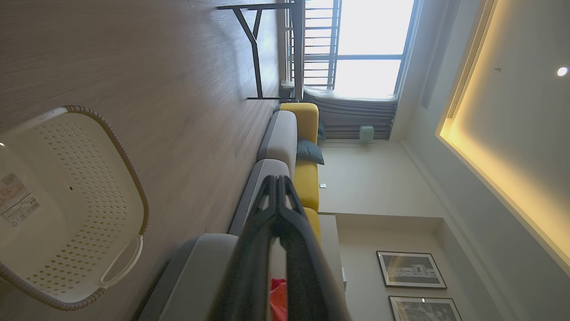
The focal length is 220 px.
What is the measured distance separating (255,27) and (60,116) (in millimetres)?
1590

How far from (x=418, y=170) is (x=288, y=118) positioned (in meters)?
2.262

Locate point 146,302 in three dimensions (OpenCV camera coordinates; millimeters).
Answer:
(-438, 477, 676)

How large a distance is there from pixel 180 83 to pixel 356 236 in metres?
2.695

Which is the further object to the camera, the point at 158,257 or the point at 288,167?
the point at 288,167

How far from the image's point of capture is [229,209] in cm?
142.2

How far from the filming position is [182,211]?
0.890 m

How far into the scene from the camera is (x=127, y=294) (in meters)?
0.603

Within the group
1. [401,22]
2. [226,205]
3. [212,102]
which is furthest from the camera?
[401,22]

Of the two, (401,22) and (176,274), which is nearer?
(176,274)

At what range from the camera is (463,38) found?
2.647m

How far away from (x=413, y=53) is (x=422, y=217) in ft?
7.839

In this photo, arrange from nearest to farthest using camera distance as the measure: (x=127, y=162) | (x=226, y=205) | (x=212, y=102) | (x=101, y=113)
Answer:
(x=127, y=162)
(x=101, y=113)
(x=212, y=102)
(x=226, y=205)

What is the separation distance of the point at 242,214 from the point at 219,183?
296 millimetres

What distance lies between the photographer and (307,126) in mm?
3159

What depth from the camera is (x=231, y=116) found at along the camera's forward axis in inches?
56.58

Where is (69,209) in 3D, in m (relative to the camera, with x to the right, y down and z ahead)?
(-0.448, 0.119, 0.438)

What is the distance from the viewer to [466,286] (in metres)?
2.107

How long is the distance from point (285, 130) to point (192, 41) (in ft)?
5.251

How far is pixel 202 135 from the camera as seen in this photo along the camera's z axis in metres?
1.049

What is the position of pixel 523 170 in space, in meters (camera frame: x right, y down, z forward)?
(2.040, 0.144, 1.748)

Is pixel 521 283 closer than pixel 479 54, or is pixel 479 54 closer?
pixel 521 283

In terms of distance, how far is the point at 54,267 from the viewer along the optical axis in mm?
379
